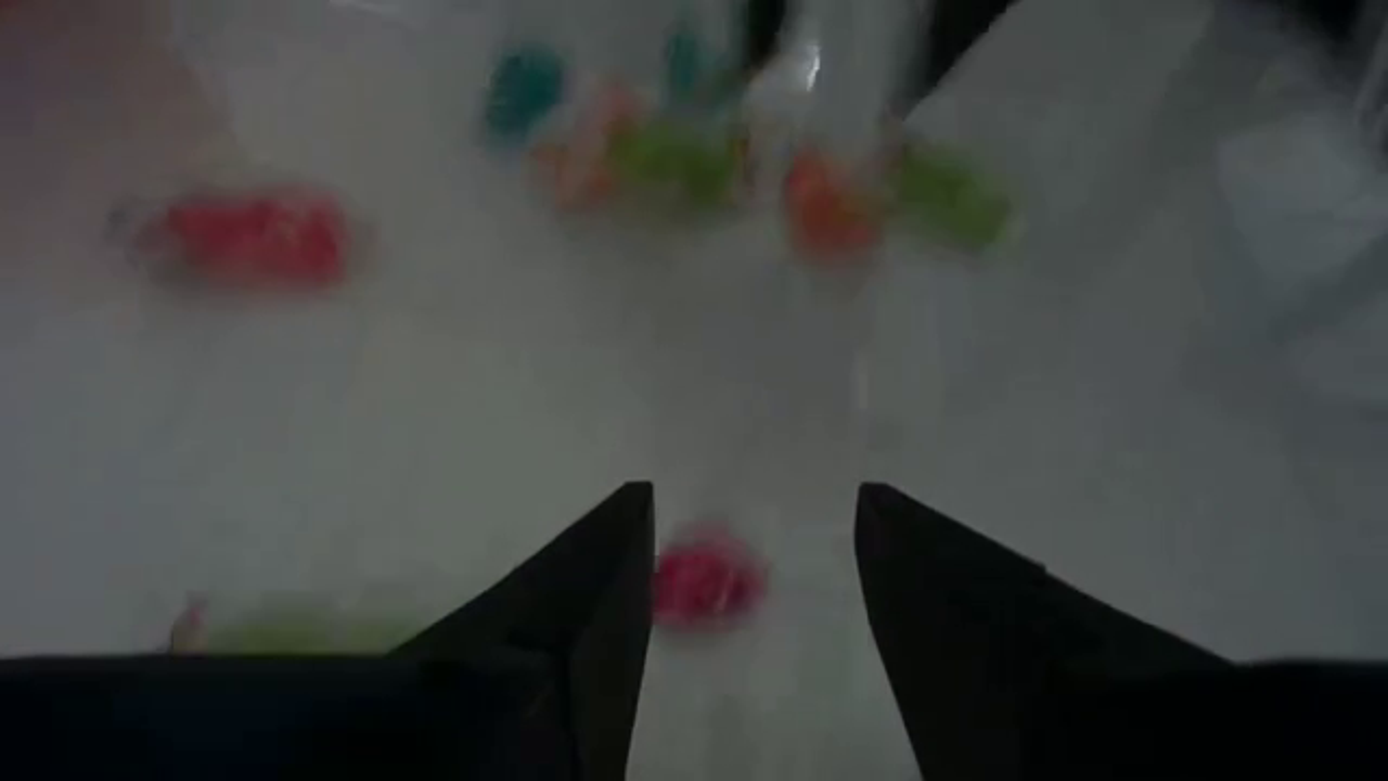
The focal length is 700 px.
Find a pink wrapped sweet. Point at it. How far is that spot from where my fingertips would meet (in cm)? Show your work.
Where the fingertips would meet: at (764, 520), depth ~ 11.0 cm
Pink wrapped sweet: at (705, 584), depth ~ 16.7 cm
Ahead = object depth - fingertip depth = 16.7 - 11.0 = 5.7 cm
Right of the fingertips ~ -0.9 cm
Down from the fingertips ~ 2.5 cm
Distance = sqrt(ahead**2 + right**2 + down**2) = sqrt(5.7**2 + (-0.9)**2 + 2.5**2) = 6.3 cm
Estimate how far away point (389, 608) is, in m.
0.157
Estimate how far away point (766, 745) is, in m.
0.150
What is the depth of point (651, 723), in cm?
15.0
